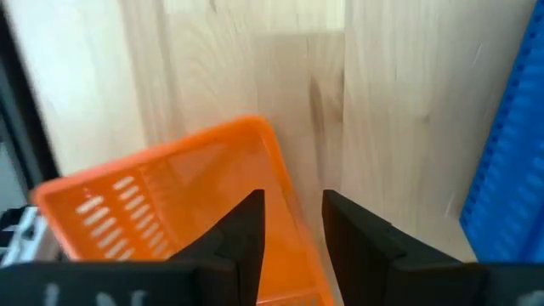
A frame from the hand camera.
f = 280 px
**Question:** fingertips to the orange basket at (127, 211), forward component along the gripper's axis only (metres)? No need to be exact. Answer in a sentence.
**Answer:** The approach-axis offset between the TCP and the orange basket at (127, 211) is 0.04 metres.

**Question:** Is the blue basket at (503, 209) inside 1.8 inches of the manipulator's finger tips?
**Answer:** no

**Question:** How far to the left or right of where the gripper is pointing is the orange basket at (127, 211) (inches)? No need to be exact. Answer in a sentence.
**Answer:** I need to move sideways to line up with the orange basket at (127, 211), and the move is 4 inches to the left.

